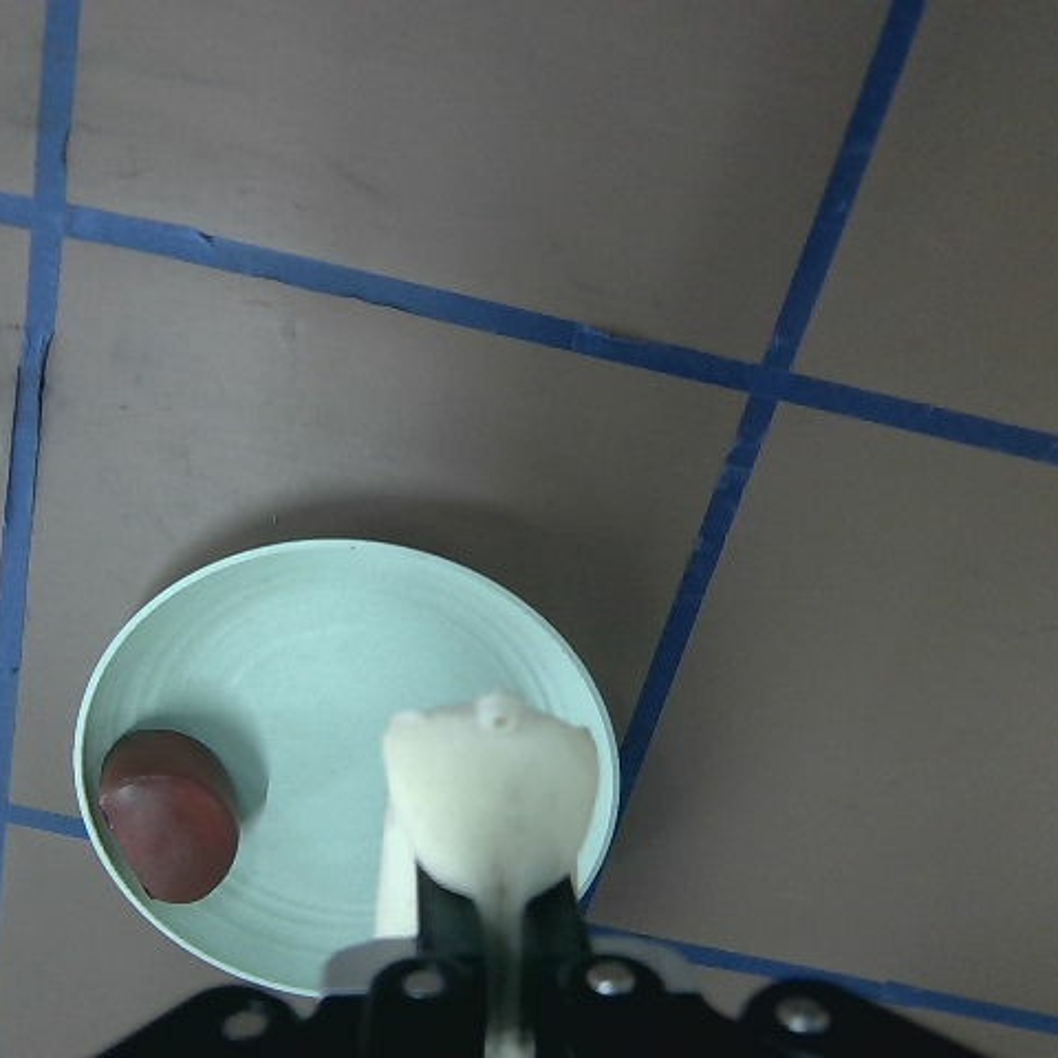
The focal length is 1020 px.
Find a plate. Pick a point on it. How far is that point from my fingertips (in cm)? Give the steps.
Where the fingertips would meet: pixel (485, 898), depth ≈ 16.0 cm
Plate: pixel (281, 655), depth ≈ 37.9 cm
Forward = object depth − fingertip depth = 37.9 − 16.0 = 21.9 cm
Right of the fingertips ≈ -6.0 cm
Down from the fingertips ≈ -1.1 cm
Total distance = √(forward² + right² + down²) = √(21.9² + (-6.0)² + (-1.1)²) = 22.7 cm
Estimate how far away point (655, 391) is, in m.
0.339
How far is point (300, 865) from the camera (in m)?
0.412
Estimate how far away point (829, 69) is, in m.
0.301
